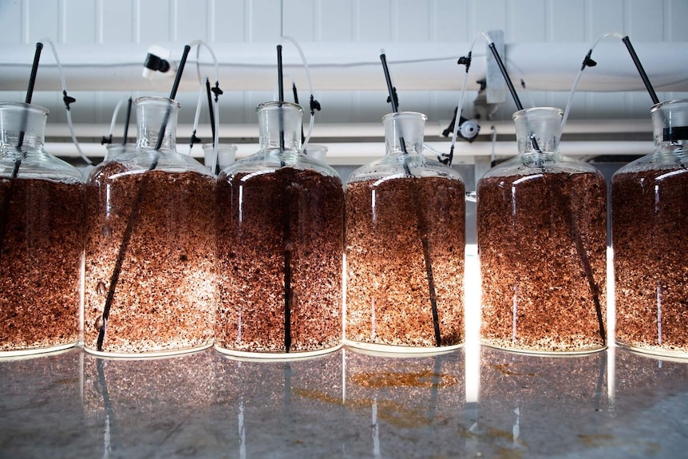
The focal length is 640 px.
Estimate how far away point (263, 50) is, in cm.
141.4
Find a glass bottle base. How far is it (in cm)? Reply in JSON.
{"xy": [544, 351], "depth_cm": 100.0}
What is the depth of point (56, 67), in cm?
142.0
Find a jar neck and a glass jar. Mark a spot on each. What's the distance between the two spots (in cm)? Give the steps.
Jar neck: pixel (156, 124), depth ≈ 106.9 cm
Glass jar: pixel (151, 246), depth ≈ 98.5 cm
Difference across the image ≈ 20.2 cm
Depth difference = 106.9 - 98.5 = 8.4 cm
Straight-line distance = √(difference across the image² + depth difference²) = √(20.2² + 8.4²) = 21.9 cm
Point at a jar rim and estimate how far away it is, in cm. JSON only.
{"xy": [539, 111], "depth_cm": 106.3}
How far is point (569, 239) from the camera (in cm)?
101.6
